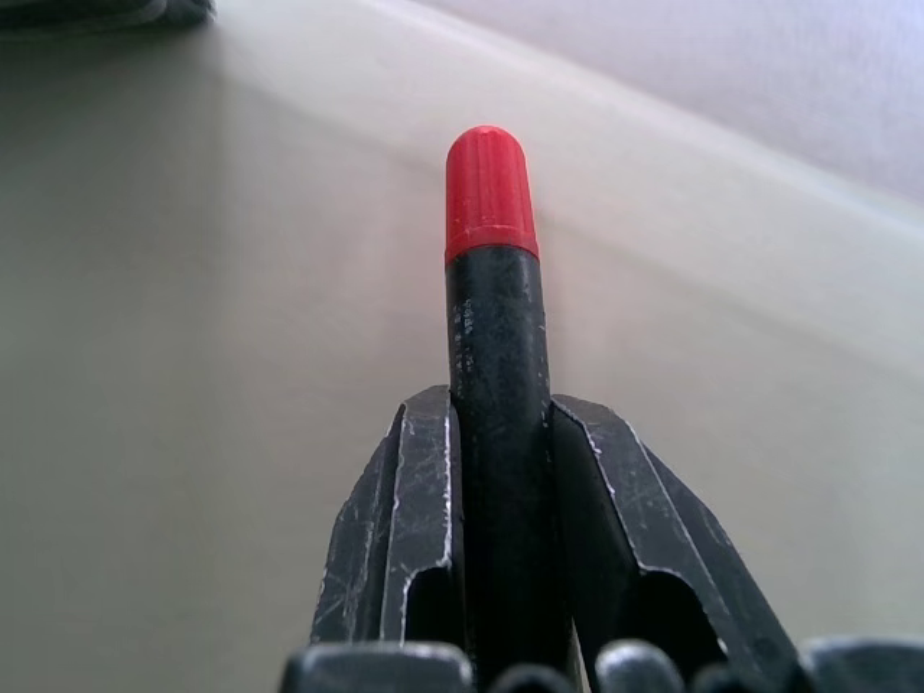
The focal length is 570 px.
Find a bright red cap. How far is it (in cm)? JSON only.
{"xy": [488, 208], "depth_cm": 10.3}
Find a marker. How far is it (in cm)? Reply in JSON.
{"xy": [495, 316], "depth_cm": 9.3}
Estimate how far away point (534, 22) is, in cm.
15.8
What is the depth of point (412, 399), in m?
0.088
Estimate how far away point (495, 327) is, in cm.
9.2
